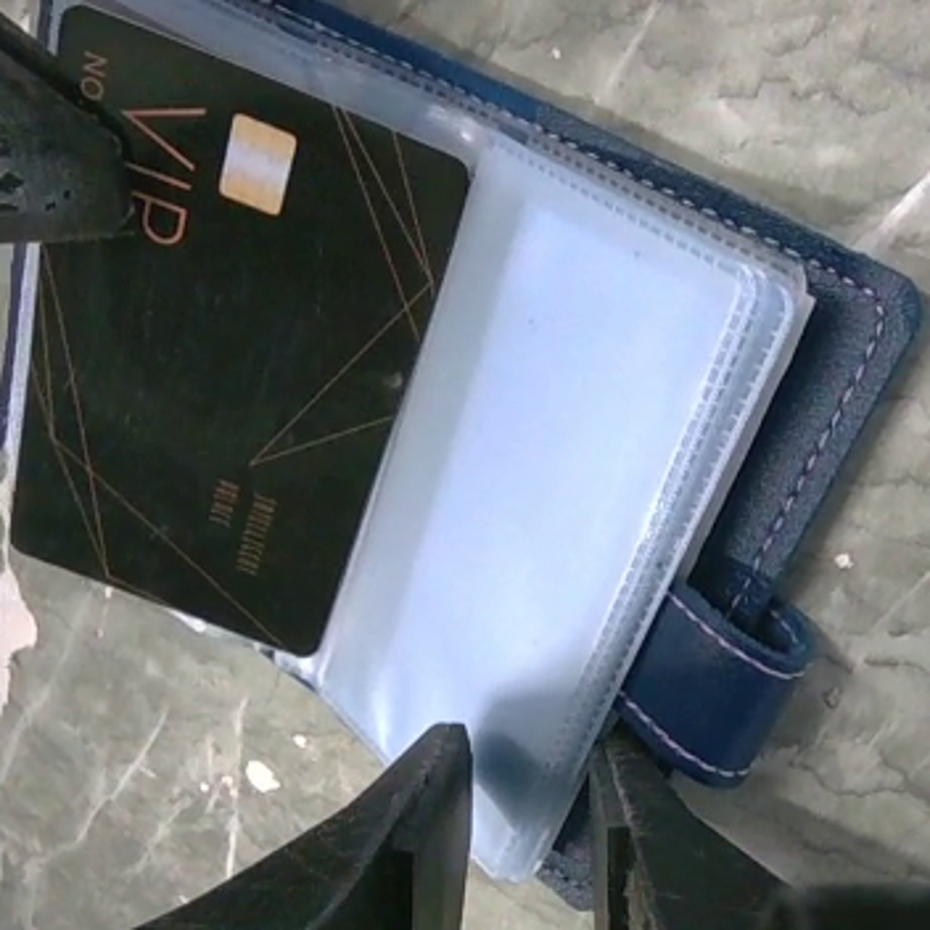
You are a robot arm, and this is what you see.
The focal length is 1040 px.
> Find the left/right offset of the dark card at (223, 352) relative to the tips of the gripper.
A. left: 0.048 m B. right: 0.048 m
A.
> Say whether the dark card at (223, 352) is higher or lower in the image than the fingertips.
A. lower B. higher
B.
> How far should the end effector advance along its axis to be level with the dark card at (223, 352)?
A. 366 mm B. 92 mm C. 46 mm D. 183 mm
C.
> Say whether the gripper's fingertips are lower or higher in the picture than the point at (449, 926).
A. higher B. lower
A.
